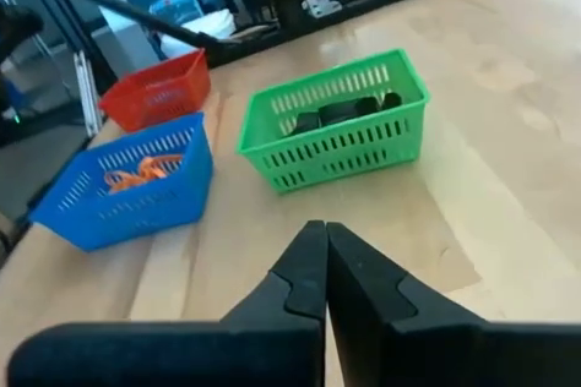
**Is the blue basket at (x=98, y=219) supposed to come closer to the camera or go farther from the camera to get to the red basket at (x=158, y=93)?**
farther

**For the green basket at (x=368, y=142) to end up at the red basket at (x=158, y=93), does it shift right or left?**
left

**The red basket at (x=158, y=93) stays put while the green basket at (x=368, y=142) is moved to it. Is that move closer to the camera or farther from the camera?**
farther

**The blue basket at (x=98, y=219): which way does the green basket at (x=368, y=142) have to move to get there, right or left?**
left

